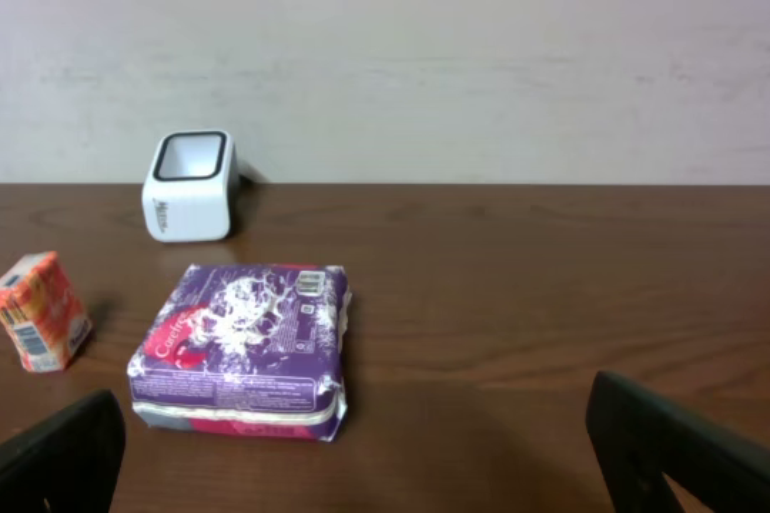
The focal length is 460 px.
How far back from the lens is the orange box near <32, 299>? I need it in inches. Close to 12.0 inches.
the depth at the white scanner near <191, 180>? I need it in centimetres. Estimated at 46.4 centimetres.
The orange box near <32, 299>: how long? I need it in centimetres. It's 7.9 centimetres long.
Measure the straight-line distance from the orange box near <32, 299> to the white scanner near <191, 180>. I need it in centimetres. Around 19.8 centimetres.
